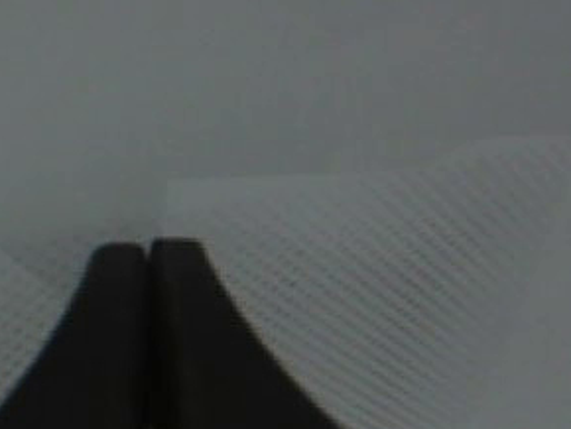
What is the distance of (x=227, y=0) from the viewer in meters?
0.11

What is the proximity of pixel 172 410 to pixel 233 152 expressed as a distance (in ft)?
0.15

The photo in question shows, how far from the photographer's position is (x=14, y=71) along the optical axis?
0.344ft

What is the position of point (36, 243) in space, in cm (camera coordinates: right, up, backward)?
(-3.1, -0.4, -12.1)

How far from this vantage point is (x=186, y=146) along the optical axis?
0.400ft

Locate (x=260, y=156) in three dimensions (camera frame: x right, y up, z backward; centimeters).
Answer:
(-0.3, 0.8, -12.8)

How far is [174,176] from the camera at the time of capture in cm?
12.4

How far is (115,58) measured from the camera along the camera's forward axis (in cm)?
10.9

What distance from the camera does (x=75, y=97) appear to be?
11.0 centimetres

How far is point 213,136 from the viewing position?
0.12 m

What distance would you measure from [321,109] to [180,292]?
0.119 ft

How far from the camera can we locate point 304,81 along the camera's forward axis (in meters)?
0.12

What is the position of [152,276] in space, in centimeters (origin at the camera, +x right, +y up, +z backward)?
(-1.5, -0.7, -10.9)

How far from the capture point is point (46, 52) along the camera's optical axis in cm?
10.5
